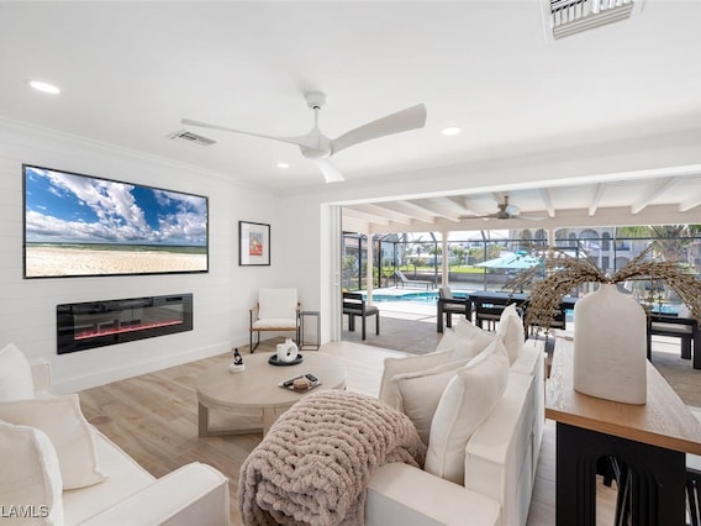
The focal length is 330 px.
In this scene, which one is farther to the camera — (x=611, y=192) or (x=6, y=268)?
(x=611, y=192)

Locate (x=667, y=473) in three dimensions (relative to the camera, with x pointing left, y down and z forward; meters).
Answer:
(-1.08, 0.71, 1.10)

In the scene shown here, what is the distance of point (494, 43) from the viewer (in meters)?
1.76

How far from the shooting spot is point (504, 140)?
10.2 ft

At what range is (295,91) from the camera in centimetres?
228

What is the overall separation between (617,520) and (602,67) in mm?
2349

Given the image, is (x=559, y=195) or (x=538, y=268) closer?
(x=538, y=268)

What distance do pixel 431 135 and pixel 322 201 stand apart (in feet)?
7.83

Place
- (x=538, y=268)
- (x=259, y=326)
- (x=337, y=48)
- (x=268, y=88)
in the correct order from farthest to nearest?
1. (x=259, y=326)
2. (x=268, y=88)
3. (x=337, y=48)
4. (x=538, y=268)

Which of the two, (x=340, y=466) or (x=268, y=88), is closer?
(x=340, y=466)

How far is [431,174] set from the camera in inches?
164

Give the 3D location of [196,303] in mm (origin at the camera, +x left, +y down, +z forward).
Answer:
(1972, 515, 4316)

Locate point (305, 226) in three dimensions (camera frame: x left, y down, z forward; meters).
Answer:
(0.72, -0.58, 5.34)

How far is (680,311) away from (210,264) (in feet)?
20.5

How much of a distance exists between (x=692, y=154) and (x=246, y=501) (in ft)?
13.3

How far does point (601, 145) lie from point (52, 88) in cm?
453

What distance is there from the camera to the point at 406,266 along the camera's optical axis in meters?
12.5

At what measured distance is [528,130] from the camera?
2.88m

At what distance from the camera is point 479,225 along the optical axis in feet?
25.2

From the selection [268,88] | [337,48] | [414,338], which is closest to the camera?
[337,48]

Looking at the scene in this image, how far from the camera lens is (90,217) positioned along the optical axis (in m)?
3.38

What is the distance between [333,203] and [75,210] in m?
3.02

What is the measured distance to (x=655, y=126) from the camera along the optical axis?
273 centimetres
